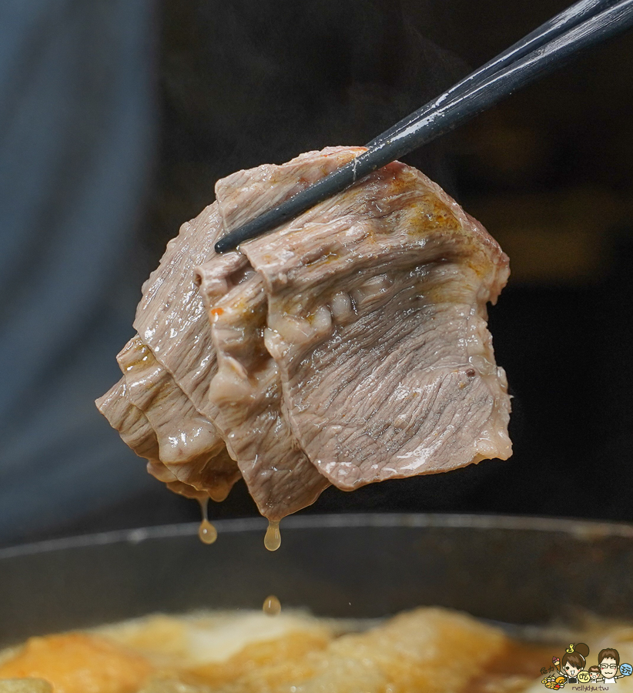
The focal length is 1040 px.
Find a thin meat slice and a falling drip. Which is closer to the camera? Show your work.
Thin meat slice: at (386, 331), depth ≈ 22.9 cm
Falling drip: at (206, 525), depth ≈ 28.9 cm
Compare the depths: 22.9 < 28.9
Answer: thin meat slice
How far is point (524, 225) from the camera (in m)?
0.336
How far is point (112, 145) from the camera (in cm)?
37.8
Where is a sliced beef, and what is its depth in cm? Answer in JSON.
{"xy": [316, 341], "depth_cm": 21.7}
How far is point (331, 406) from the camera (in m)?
0.220
